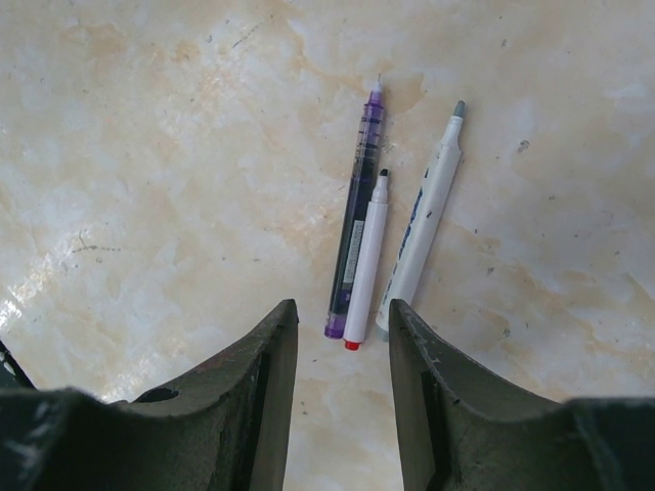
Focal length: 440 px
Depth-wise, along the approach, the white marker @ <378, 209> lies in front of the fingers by 0.063 meters.
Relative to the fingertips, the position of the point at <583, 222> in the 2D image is higher.
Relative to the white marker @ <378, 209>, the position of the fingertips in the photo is lower.
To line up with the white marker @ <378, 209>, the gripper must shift right.
